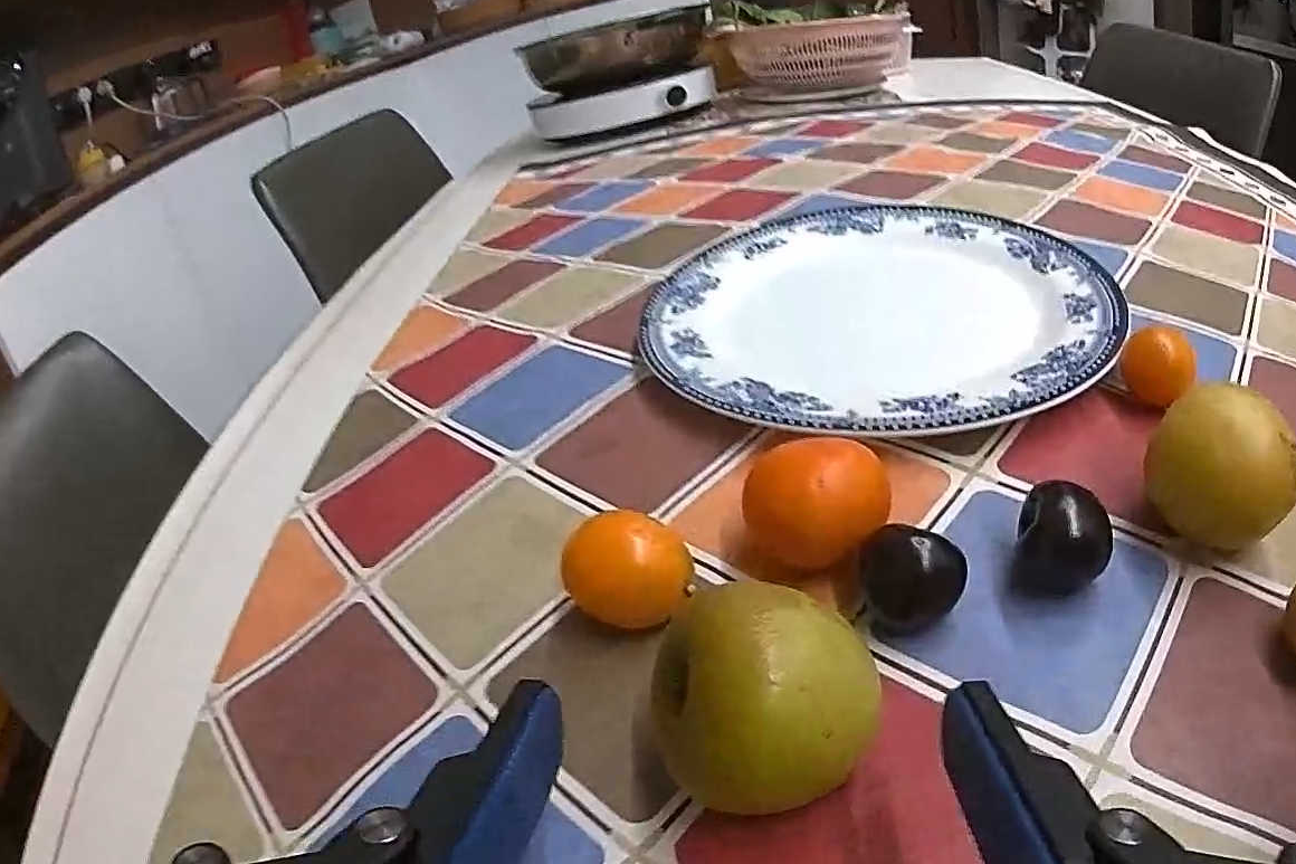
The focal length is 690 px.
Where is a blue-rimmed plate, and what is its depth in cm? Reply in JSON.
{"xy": [873, 317], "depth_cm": 29.9}
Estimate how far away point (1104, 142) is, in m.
0.518
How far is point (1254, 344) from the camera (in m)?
0.254
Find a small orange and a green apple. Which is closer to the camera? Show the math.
Small orange: pixel (1159, 362), depth ≈ 21.6 cm
Green apple: pixel (768, 691), depth ≈ 12.3 cm
Compare the depths: 12.3 < 21.6
Answer: green apple
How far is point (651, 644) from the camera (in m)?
0.189
